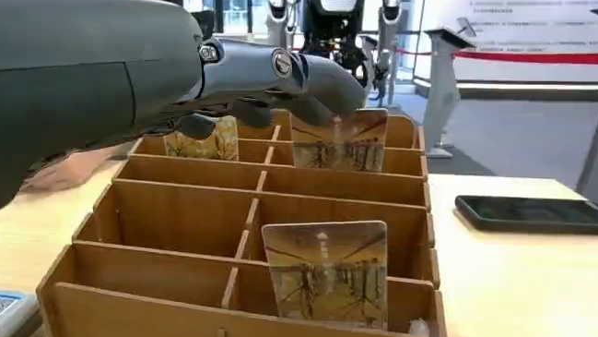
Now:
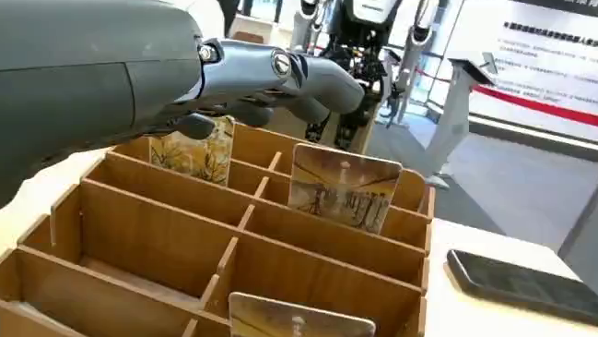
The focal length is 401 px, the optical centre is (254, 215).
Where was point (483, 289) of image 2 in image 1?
[493, 222]
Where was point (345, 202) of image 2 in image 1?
[344, 153]
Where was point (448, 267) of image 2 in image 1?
[457, 211]
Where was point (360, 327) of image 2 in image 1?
[374, 228]
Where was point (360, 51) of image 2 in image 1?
[337, 41]
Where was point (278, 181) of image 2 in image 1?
[282, 148]
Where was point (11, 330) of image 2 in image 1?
[80, 307]
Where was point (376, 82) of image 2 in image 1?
[358, 68]
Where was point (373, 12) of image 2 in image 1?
[341, 2]
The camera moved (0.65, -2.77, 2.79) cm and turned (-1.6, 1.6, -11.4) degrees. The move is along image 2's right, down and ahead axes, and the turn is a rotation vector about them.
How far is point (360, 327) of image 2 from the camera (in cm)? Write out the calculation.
In image 1: (374, 228)
Lens distortion: small
Corrected for the turn = (374, 228) rotated by (1.6, -1.6, 11.4) degrees = (358, 239)
Parallax in y = 239 - 327 = -88 px
Pixels from centre = 239 - 215 = 24 px
Depth = (focal length × move down - pixels from centre × move ahead) / parallax = (401 × (-2.77) - 24 × 2.79) / (-88) = (-1110.77 - 66.96) / (-88) = -1177.73 / (-88) = 13.4 cm
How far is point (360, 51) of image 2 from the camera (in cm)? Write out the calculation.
In image 1: (337, 41)
Lens distortion: small
Corrected for the turn = (337, 41) rotated by (1.6, -1.6, 11.4) degrees = (360, 48)
Parallax in y = 48 - 51 = -3 px, too small to triangulate
Estimated depth ≈ 210.2 cm
